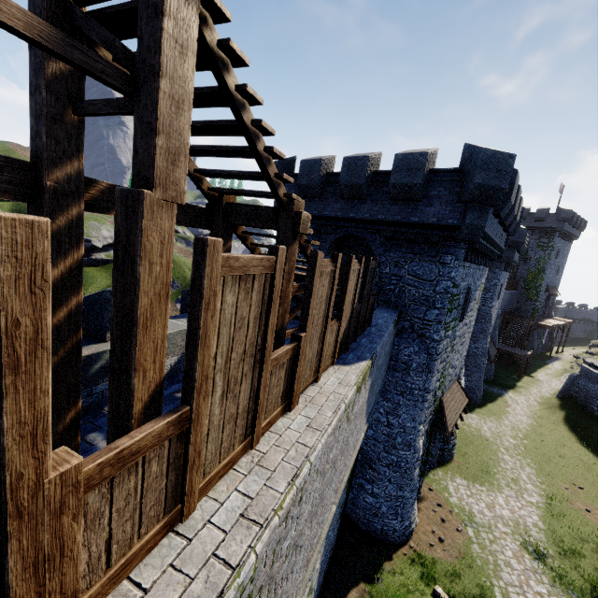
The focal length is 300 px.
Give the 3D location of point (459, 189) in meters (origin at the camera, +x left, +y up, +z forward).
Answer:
(-6.16, 4.22, 11.50)

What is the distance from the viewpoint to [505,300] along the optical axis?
43.0 m

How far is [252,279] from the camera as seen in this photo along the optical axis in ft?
8.68

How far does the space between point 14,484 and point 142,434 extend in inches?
25.9

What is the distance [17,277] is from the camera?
1.06 metres

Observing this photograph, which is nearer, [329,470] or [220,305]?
[220,305]

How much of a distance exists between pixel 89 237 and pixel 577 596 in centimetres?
5357

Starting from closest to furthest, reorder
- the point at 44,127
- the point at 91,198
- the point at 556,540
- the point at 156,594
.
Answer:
the point at 156,594 → the point at 44,127 → the point at 91,198 → the point at 556,540

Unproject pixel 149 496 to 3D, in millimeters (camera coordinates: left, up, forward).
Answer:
(1004, -1323, 2002)

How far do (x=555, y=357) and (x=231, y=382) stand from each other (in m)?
64.7

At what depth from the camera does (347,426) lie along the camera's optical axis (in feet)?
17.2

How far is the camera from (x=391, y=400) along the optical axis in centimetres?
1341

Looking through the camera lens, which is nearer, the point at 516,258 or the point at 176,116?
the point at 176,116

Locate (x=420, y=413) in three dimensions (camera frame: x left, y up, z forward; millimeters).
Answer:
(-5432, -5099, 13320)

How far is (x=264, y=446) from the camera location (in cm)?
337

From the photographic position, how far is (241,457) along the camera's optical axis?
123 inches

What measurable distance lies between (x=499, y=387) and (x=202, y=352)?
40670mm

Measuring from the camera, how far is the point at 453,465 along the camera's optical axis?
19.8m

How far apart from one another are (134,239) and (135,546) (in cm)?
214

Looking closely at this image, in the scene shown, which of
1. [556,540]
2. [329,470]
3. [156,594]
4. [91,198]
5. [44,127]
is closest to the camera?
[156,594]

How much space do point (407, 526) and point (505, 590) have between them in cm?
411

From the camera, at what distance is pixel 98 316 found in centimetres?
535
